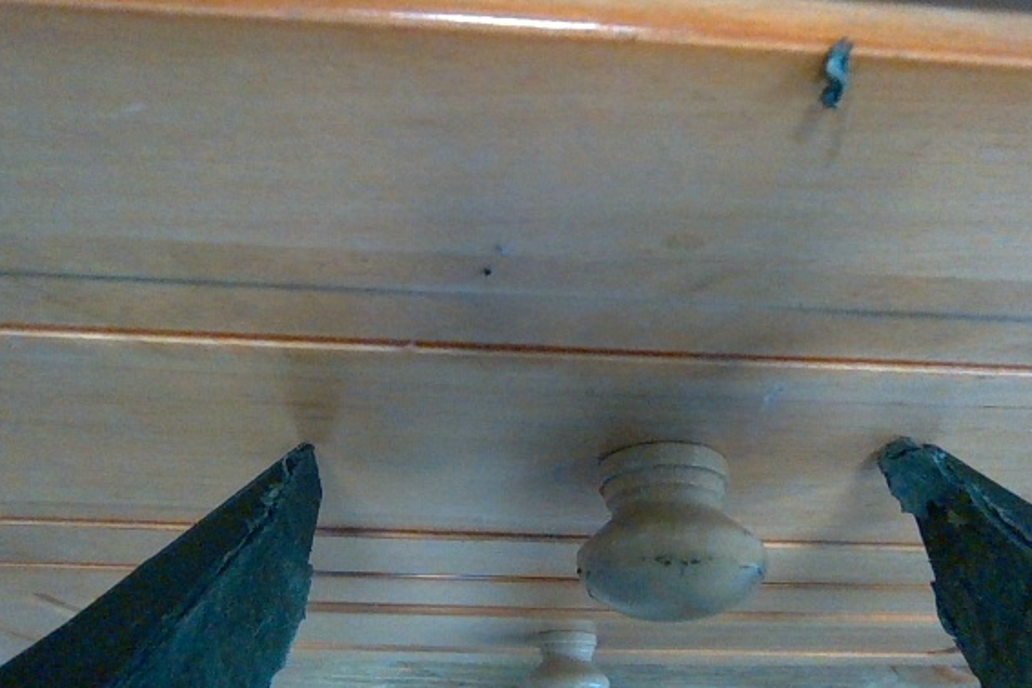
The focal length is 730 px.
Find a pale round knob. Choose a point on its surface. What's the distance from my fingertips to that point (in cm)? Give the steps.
Where the fingertips would meet: pixel (598, 462), depth ~ 10.0 cm
Pale round knob: pixel (672, 559), depth ~ 9.0 cm
Forward = object depth - fingertip depth = 9.0 - 10.0 = -1.0 cm
Right of the fingertips ~ 0.8 cm
Down from the fingertips ~ 1.0 cm
Total distance = sqrt(forward**2 + right**2 + down**2) = sqrt((-1.0)**2 + 0.8**2 + 1.0**2) = 1.6 cm
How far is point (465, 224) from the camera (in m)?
0.06
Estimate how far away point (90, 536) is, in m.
0.13
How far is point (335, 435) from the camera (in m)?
0.10
